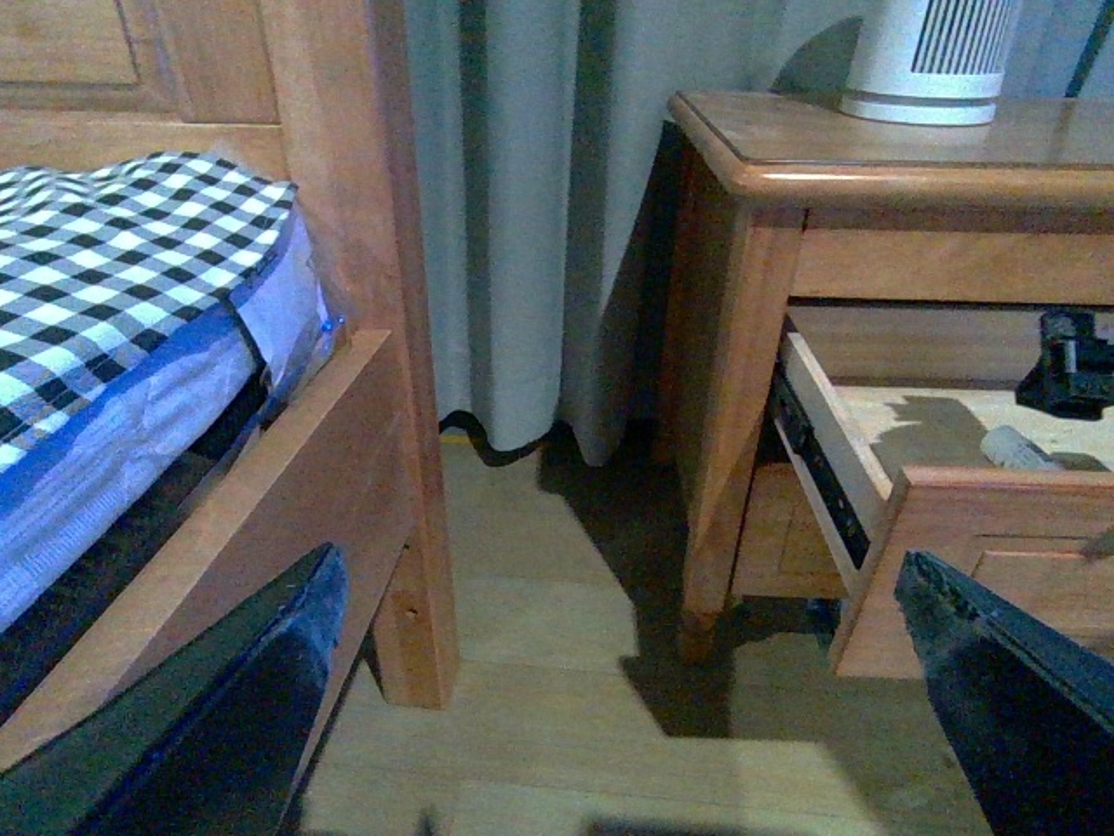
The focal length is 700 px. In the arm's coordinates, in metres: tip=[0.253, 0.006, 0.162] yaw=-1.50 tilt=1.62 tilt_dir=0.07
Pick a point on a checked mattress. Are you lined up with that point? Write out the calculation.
Checked mattress: pixel (122, 296)
Going straight down, the gripper lands: below the picture
Error right in the picture ≈ -0.173 m
Error up in the picture ≈ 0.178 m
Picture right, in the arm's axes = (cos(yaw), sin(yaw)) = (cos(-1.50), sin(-1.50)) = (0.071, -0.997)
Picture up, in the arm's axes = (-sin(yaw), cos(yaw)) = (0.997, 0.071)
Move = error right * picture right + error up * picture up = -0.173 * (0.071, -0.997) + 0.178 * (0.997, 0.071) = (0.165, 0.185) m
Target = tip + move = (0.253, 0.006) + (0.165, 0.185) = (0.418, 0.191) m
Length of the move = sqrt(0.165^2 + 0.185^2) = 0.248 m
Lined up (within 0.02 m)? 0.248 >= 0.02, so no
